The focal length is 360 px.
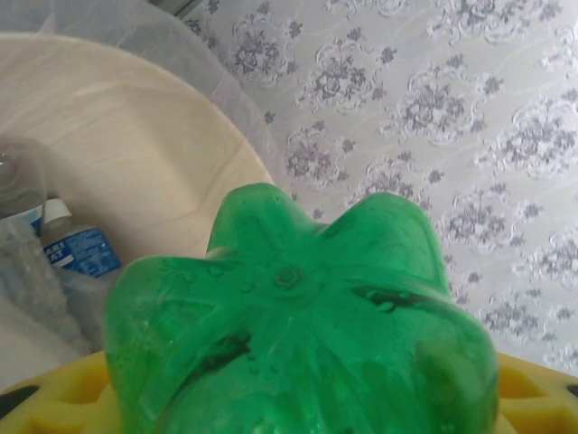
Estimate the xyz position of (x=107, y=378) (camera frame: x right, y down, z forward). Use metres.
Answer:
(-0.037, 0.032, 0.069)

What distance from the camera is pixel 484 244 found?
0.340 metres

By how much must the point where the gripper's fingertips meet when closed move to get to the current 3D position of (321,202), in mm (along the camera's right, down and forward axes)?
(30, -52, 295)

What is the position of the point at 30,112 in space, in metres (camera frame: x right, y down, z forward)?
(-0.165, -0.066, 0.220)

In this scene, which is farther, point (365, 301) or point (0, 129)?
point (0, 129)

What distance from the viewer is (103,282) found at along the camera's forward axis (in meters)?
0.302

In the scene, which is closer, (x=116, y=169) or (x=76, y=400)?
(x=76, y=400)

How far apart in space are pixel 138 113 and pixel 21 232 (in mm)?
109

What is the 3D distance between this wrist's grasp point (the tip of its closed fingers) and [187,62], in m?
0.204

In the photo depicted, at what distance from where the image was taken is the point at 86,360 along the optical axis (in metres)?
0.072

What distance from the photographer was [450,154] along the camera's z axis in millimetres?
316

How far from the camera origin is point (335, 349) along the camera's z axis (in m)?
0.060

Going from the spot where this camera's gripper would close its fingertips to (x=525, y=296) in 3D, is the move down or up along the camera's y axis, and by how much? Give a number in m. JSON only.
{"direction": "down", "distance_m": 0.043}

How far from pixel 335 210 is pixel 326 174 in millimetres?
41

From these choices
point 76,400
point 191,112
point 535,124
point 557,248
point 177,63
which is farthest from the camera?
point 557,248

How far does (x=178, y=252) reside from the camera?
351 millimetres

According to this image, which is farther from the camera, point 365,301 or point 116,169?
point 116,169

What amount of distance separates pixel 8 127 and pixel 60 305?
0.121 metres

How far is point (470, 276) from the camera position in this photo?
0.360 m

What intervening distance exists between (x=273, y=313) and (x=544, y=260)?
352mm

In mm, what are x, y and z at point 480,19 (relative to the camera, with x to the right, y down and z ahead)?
(141, -149, 264)

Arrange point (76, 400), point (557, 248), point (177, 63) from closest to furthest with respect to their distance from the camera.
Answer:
point (76, 400)
point (177, 63)
point (557, 248)

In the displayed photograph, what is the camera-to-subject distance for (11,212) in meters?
0.232

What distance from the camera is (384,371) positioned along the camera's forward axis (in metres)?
0.058

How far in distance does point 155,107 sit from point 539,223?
334 mm

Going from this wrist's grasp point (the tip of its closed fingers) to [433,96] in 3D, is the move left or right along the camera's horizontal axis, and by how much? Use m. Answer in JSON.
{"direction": "right", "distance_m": 0.118}

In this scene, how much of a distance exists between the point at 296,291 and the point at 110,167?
28.5 centimetres
